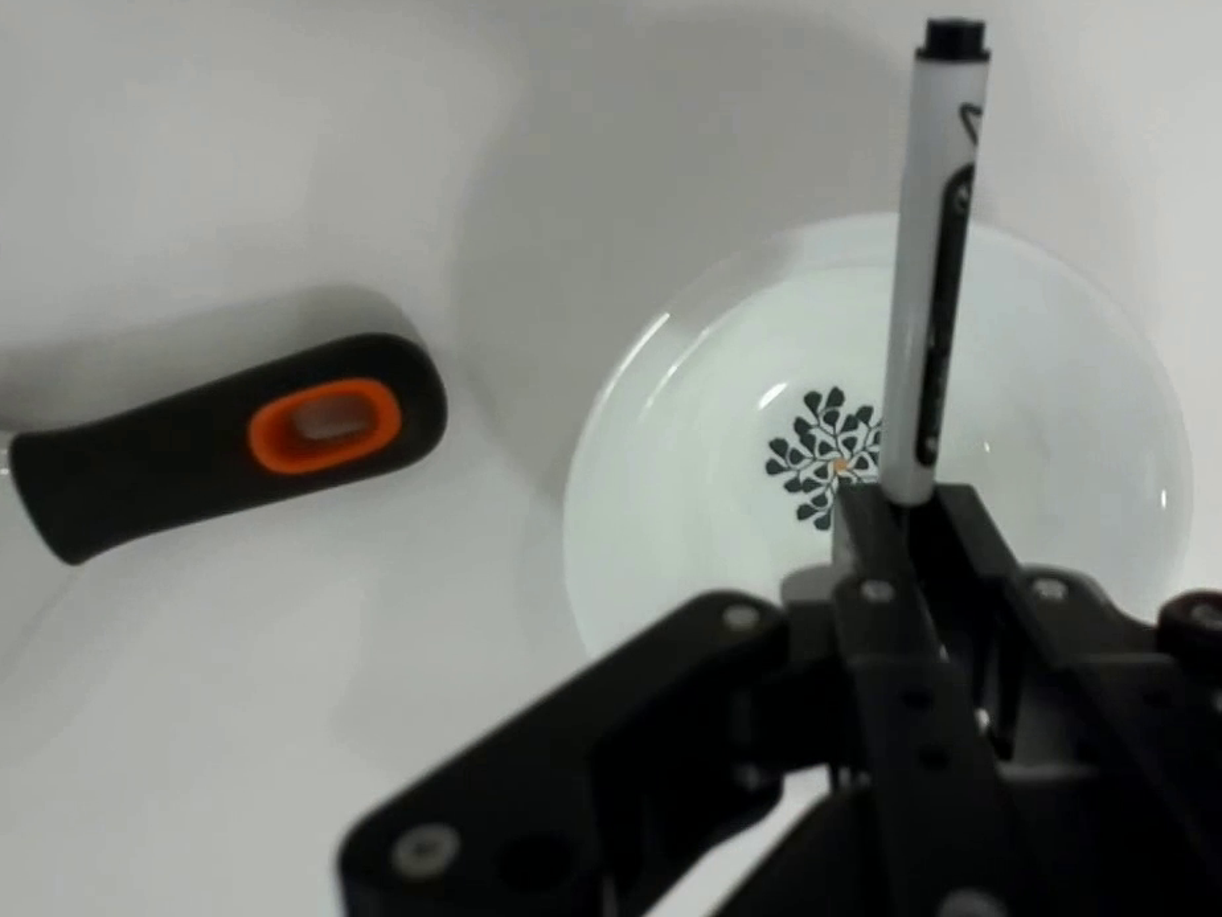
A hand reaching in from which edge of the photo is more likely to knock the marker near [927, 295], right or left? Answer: right
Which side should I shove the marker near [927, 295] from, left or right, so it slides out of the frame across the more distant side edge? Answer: right
